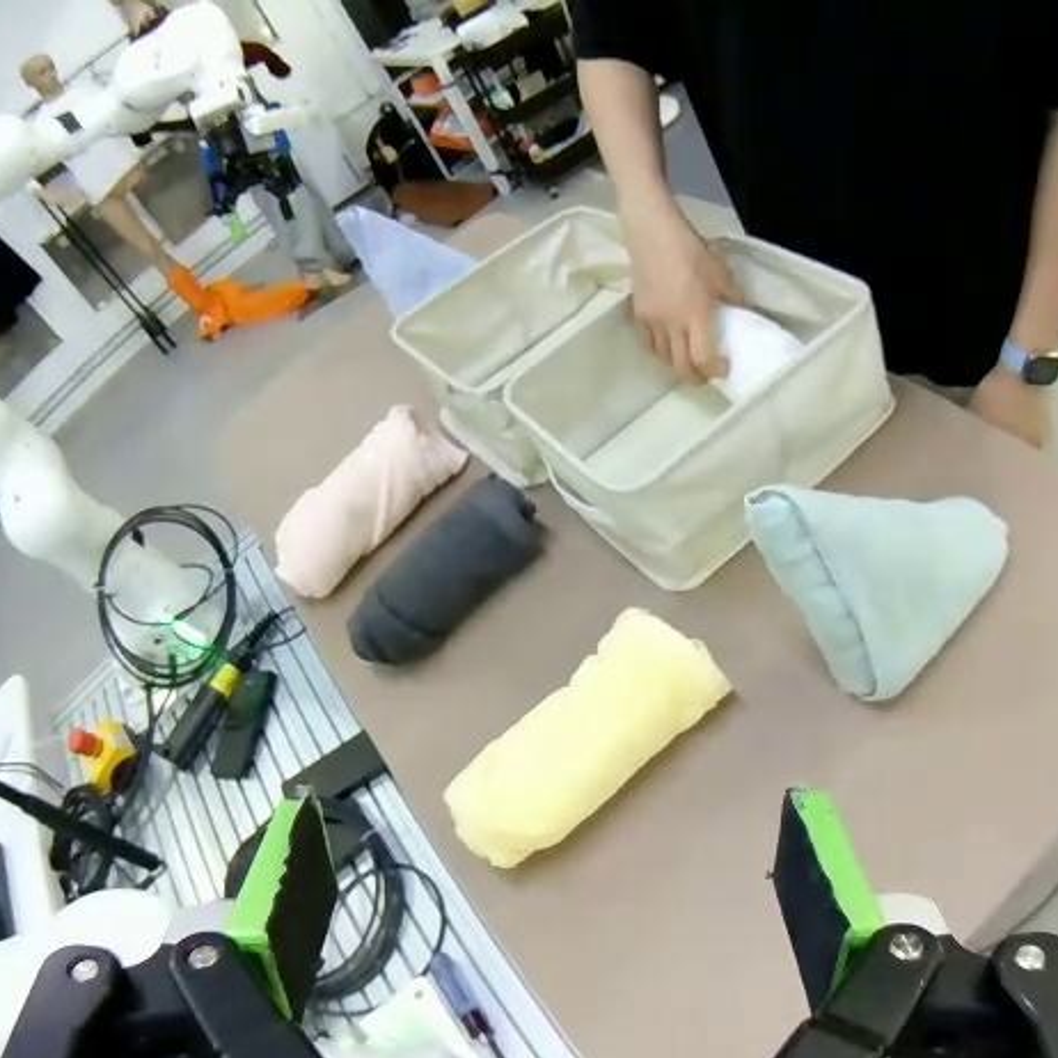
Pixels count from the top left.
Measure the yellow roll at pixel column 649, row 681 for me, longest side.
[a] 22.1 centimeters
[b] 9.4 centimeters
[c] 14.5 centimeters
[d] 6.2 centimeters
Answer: a
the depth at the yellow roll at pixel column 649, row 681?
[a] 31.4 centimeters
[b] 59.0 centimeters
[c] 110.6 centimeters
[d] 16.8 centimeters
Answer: b
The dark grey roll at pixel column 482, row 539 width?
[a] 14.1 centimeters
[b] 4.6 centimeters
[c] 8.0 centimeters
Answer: c
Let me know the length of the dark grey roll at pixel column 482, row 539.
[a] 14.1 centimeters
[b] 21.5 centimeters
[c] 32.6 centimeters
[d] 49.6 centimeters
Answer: b
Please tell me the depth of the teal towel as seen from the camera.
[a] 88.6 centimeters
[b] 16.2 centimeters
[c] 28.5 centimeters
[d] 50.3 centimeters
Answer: d
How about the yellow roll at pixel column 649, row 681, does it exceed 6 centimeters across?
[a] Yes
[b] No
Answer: a
